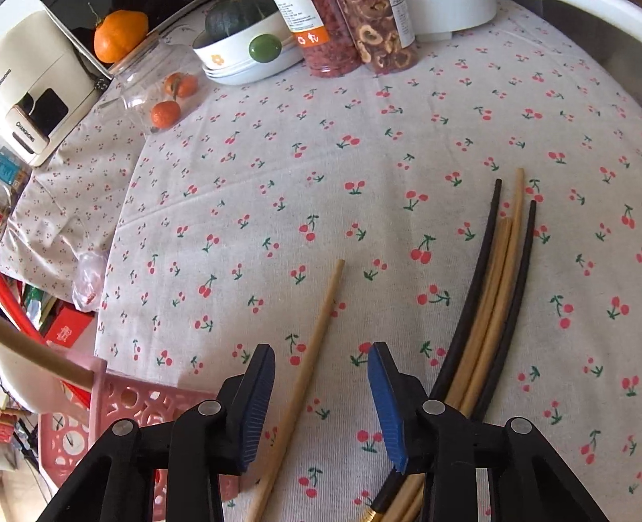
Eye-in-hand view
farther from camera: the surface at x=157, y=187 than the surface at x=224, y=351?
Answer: Yes.
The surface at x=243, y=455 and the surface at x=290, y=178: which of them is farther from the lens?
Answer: The surface at x=290, y=178.
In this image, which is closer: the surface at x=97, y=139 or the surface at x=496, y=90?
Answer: The surface at x=496, y=90.
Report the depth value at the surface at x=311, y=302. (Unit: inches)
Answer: 6.9 in.
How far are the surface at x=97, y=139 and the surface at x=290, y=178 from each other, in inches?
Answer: 19.3 in.
